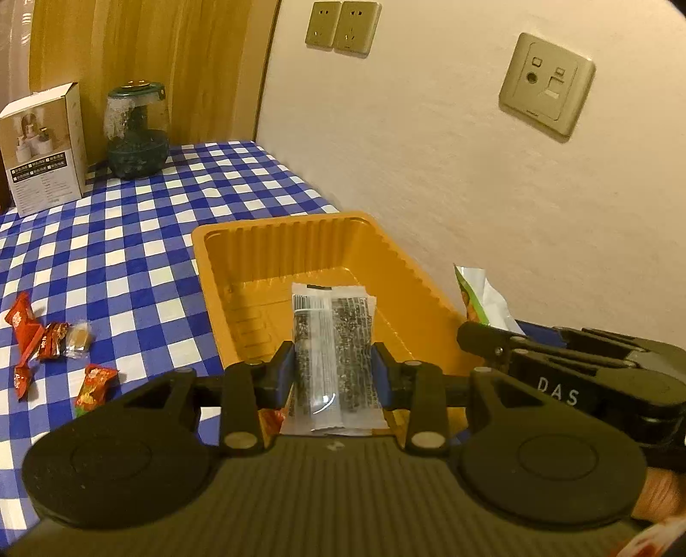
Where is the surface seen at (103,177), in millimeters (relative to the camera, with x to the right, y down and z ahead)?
(-421, -169, 454)

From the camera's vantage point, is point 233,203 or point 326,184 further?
point 326,184

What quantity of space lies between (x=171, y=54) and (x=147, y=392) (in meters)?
0.636

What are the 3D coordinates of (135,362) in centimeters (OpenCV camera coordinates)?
(-17.9, 8.3, 24.0)

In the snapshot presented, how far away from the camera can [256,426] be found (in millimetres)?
66

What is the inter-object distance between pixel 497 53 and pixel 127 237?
493mm

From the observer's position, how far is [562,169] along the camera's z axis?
23.3 cm

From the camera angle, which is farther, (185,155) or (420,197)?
(185,155)

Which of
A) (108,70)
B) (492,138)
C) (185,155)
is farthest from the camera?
(185,155)

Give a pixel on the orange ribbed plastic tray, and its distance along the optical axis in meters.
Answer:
[399,266], 0.337 meters

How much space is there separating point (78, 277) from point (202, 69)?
465mm

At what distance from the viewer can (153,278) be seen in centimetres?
32.1

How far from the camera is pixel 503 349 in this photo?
0.476 feet

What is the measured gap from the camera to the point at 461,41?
0.267 metres

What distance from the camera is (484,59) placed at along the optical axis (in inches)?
10.09

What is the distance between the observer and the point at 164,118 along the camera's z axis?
44.3 centimetres

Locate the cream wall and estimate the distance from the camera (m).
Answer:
(472, 172), 0.315 m

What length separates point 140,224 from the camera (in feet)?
1.266

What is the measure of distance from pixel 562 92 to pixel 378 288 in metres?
0.290

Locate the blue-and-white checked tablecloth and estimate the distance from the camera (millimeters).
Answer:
[129, 240], 356 millimeters
